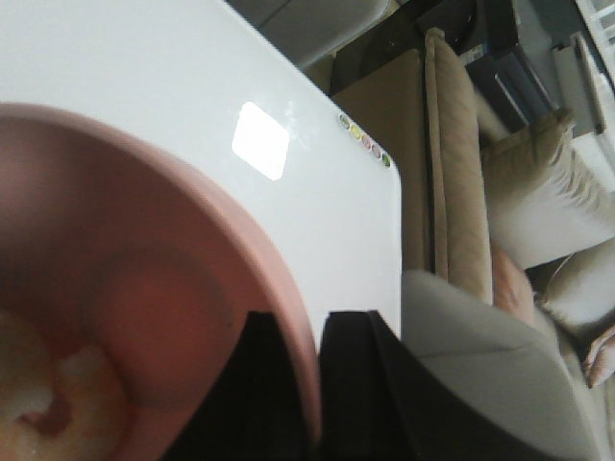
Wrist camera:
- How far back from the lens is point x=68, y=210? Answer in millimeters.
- Roughly 145 millimeters from the viewpoint.
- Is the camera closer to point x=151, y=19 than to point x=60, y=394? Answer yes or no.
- No.
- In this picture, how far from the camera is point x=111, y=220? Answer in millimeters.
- Roughly 148 millimeters.
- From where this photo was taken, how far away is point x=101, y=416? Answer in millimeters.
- Around 155 millimeters.
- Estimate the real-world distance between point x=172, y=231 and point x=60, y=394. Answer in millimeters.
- I get 65 millimeters.
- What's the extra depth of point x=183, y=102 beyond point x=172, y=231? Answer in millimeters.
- It's 366 millimeters deeper.
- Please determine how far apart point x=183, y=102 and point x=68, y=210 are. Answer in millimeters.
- approx 393 millimeters
